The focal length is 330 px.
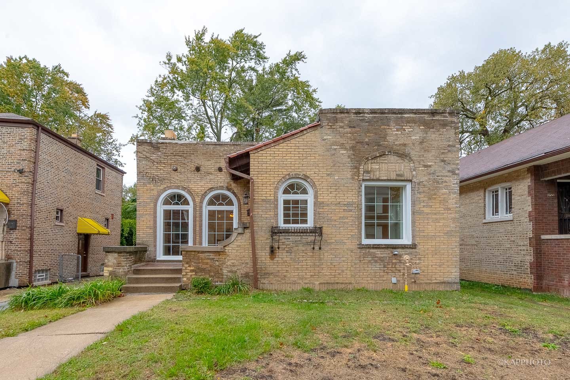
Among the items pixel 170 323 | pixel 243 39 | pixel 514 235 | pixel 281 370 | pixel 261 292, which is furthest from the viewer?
pixel 243 39

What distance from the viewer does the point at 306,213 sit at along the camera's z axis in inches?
340

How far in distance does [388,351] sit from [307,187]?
197 inches

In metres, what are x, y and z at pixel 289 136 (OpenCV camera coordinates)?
(0.11, -1.38, 8.70)

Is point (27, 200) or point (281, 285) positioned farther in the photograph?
point (27, 200)

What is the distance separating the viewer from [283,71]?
82.9 feet

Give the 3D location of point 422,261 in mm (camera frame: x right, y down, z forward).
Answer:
(3468, 1817, 8461)

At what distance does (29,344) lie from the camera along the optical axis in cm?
457

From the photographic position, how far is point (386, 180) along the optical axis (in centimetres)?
863

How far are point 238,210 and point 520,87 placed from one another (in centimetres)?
2107

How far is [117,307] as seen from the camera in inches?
265

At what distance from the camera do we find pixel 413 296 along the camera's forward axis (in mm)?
7617

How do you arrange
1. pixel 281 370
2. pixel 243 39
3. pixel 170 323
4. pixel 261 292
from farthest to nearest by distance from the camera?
pixel 243 39, pixel 261 292, pixel 170 323, pixel 281 370

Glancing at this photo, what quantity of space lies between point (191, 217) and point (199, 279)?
125 inches

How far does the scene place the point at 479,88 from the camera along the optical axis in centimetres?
2217

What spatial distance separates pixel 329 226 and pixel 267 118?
17.9m

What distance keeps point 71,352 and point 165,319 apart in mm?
1475

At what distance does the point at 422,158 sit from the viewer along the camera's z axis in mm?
8625

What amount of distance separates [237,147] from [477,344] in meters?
8.65

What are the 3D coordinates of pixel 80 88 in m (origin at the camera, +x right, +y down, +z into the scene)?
(-15.67, -7.77, 25.59)

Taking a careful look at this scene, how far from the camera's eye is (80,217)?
1448cm

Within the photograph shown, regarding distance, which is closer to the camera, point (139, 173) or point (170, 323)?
point (170, 323)

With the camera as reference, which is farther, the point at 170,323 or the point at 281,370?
the point at 170,323
